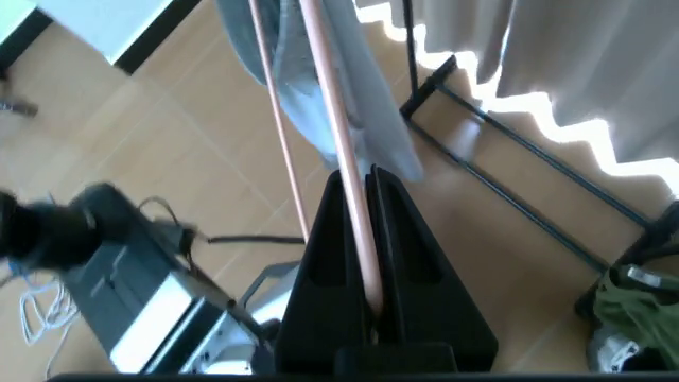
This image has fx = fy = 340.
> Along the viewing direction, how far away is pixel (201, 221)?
Pixel (201, 221) sits about 128.3 centimetres away.
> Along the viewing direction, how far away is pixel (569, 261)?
Pixel (569, 261) sits about 90.9 centimetres away.
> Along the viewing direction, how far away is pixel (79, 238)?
Pixel (79, 238) sits about 43.6 centimetres away.
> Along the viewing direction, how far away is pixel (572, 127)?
Pixel (572, 127) sits about 96.3 centimetres away.
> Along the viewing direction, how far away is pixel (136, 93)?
Pixel (136, 93) sits about 153.6 centimetres away.
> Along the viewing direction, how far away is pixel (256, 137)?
Pixel (256, 137) sits about 128.6 centimetres away.
